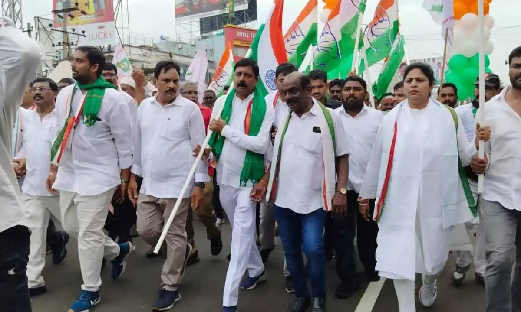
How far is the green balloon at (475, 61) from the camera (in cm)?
580.9
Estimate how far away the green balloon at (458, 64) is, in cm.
591.0
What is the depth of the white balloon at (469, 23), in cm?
539.8
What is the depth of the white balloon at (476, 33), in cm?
541.8
